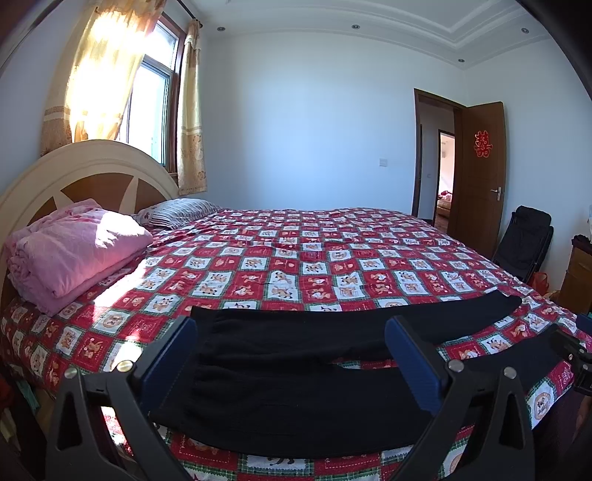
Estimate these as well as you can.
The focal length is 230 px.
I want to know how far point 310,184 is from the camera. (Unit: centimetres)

239

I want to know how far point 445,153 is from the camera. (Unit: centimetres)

350

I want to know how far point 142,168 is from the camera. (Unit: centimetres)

118

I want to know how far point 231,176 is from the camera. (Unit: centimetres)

236

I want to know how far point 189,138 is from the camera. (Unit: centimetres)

167

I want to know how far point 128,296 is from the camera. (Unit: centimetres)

48

